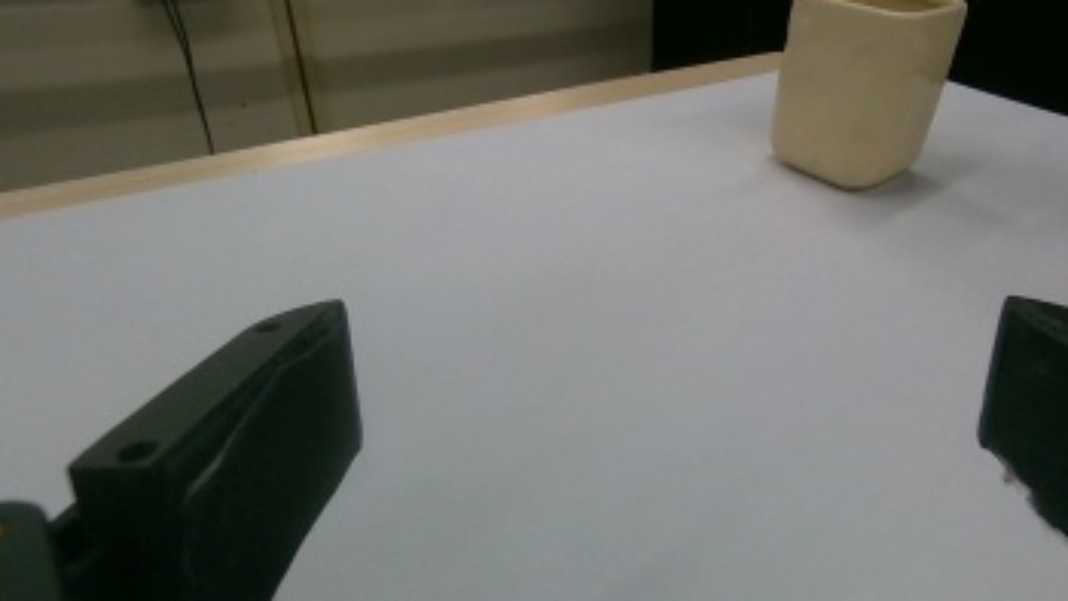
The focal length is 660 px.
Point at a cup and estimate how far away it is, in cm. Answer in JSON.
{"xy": [868, 83], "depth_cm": 38.2}
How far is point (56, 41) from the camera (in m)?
1.13
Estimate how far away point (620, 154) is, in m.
0.46
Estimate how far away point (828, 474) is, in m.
0.23
